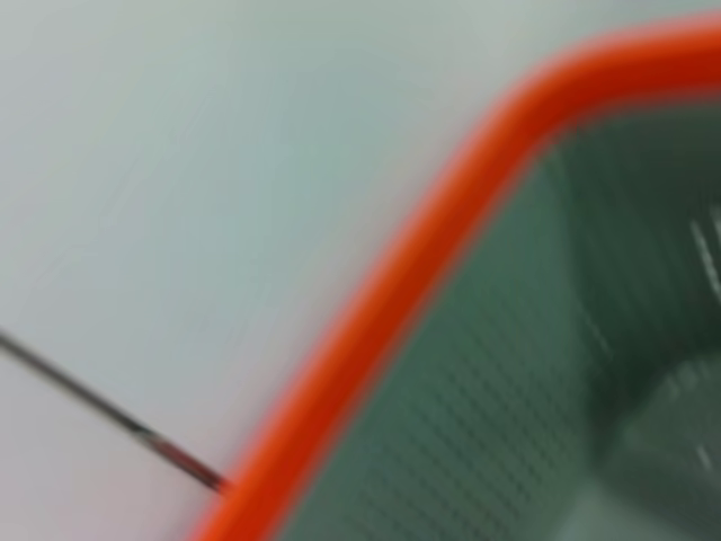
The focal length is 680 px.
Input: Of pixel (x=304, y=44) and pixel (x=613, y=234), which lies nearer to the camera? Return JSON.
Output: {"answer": "pixel (x=304, y=44)"}
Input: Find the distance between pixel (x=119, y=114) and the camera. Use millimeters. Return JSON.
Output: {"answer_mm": 207}
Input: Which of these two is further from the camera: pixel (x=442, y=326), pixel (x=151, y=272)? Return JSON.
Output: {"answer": "pixel (x=442, y=326)"}
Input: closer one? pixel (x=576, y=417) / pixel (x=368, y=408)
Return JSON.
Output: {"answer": "pixel (x=368, y=408)"}
